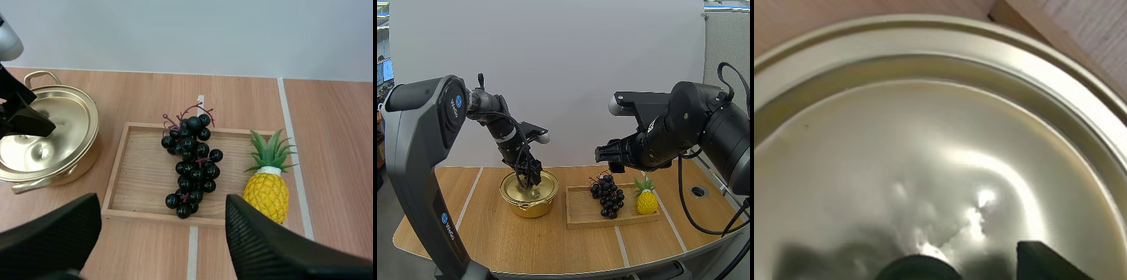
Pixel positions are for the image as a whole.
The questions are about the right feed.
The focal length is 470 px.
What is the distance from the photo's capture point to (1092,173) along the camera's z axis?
143mm

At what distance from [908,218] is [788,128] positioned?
0.045 m

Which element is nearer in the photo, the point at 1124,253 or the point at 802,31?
the point at 1124,253

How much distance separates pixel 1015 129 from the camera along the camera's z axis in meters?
0.142

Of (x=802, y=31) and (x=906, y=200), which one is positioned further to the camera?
(x=802, y=31)

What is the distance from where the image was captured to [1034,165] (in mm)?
140

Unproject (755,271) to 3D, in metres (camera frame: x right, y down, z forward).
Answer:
(-0.053, 0.038, 0.132)

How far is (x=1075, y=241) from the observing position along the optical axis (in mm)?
138

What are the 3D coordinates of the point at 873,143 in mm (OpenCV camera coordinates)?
(-20, 1, 138)

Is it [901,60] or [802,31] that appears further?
[802,31]

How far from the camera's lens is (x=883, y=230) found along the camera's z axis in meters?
0.132

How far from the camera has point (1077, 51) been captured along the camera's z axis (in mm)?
195

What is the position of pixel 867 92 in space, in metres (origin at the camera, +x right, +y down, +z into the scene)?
(-0.022, -0.014, 0.141)

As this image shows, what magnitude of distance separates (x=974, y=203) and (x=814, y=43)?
66 mm

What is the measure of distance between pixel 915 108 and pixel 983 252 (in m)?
0.047

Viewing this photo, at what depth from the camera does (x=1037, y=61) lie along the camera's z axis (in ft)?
0.459

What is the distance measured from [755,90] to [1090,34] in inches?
5.76

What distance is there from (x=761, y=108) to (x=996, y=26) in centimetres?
7.3

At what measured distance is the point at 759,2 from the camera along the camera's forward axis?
0.210m

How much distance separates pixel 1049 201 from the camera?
139 millimetres

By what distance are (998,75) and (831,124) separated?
52 millimetres
